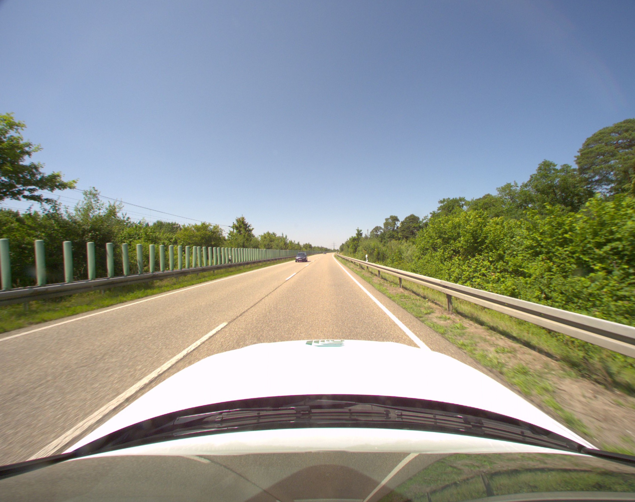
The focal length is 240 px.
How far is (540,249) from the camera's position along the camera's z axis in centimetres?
690

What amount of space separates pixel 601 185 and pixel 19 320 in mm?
47787

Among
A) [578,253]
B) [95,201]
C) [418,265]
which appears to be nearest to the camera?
[578,253]

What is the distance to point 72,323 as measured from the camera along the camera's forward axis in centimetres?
533

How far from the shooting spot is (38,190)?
878cm

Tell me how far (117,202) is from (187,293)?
278 inches

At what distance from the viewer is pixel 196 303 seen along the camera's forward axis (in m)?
7.25

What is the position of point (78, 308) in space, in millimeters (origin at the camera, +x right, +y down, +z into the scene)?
(-6501, 1559, 6341)

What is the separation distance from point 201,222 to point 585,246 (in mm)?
26076

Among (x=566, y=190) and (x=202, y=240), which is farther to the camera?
(x=566, y=190)

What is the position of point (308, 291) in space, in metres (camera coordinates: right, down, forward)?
(-0.51, 1.60, 9.13)

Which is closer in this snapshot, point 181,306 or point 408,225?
point 181,306

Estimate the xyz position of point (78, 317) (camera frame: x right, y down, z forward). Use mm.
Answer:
(-6030, 1664, 5878)

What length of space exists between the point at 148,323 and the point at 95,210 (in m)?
9.59

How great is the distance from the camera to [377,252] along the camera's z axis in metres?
35.6

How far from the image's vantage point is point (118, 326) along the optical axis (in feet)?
16.6

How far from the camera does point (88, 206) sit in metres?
11.5

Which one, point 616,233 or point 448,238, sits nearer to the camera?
point 616,233

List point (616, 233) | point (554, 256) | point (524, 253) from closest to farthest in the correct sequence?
point (616, 233) < point (554, 256) < point (524, 253)

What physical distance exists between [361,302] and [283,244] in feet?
160

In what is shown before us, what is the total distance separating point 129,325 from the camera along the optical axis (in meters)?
5.19

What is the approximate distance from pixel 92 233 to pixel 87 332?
909 cm

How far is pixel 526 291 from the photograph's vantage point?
6.52 meters
